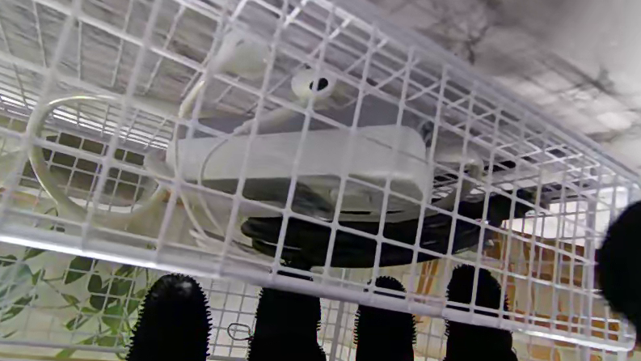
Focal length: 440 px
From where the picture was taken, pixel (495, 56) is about 0.172m away.
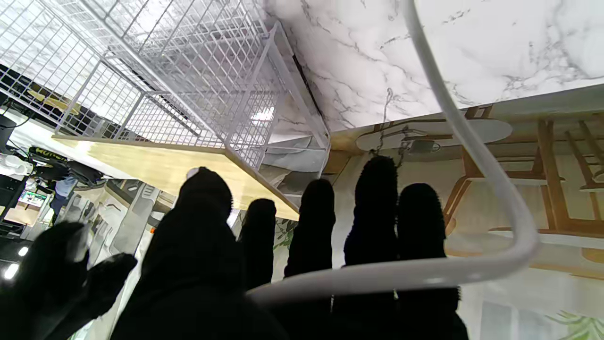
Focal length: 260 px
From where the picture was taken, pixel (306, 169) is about 0.927m away.
